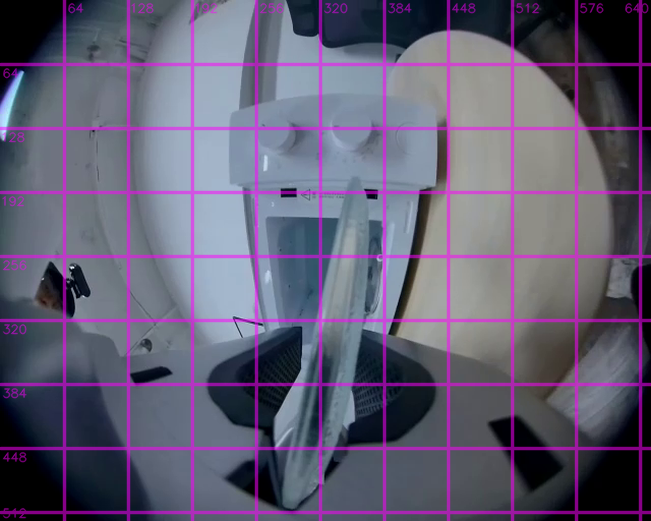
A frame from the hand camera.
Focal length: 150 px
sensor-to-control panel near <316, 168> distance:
6 in
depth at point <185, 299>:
57 in
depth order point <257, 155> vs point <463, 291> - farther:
Point <257, 155>
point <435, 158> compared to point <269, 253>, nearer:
Point <435, 158>
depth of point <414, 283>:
9 in
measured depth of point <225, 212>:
36 in
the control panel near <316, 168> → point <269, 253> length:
6 in
